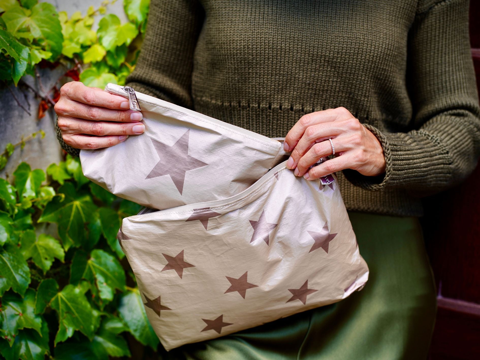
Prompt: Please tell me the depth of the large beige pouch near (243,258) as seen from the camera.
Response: 56.1 cm.

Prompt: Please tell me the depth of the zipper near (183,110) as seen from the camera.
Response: 52.8 cm.

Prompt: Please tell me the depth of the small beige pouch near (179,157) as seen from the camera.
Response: 54.2 cm.

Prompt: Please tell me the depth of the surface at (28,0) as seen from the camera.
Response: 71.6 cm.

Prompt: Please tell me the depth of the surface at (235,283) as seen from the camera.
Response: 57.4 cm.

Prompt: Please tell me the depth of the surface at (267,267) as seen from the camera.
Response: 57.4 cm.

